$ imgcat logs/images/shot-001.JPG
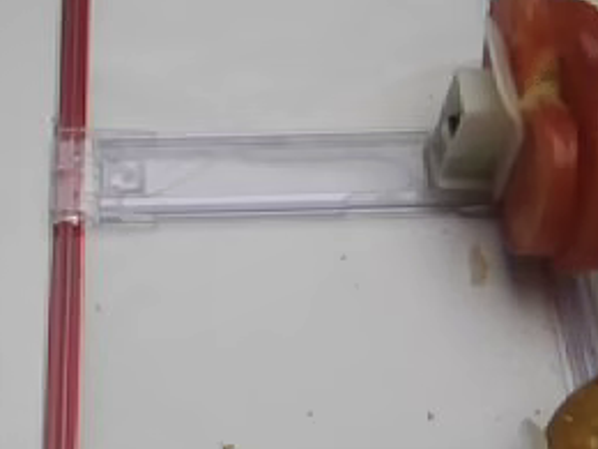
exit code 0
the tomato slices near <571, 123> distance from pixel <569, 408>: 8cm.
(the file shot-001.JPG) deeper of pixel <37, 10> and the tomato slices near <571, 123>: Pixel <37, 10>.
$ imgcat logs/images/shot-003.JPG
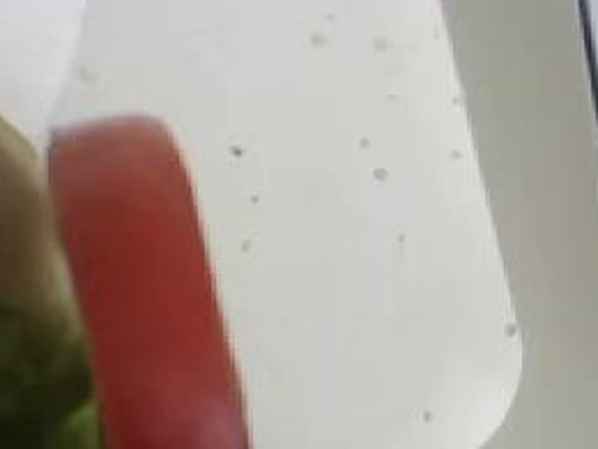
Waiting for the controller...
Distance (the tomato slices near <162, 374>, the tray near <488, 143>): 15cm.
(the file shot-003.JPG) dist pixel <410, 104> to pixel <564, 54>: 3cm.
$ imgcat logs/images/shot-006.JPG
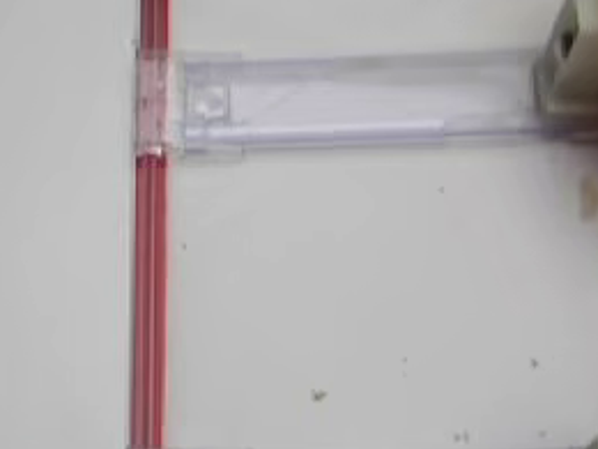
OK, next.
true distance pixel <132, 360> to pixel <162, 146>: 8cm.
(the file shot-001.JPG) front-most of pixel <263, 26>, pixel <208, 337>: Pixel <208, 337>.
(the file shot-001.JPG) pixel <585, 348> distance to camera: 37cm.
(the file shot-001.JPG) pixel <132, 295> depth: 37cm.
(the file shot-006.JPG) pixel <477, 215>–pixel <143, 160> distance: 11cm.
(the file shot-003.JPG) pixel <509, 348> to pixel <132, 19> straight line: 13cm.
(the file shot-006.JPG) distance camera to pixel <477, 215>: 36cm.
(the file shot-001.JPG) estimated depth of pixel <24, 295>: 37cm.
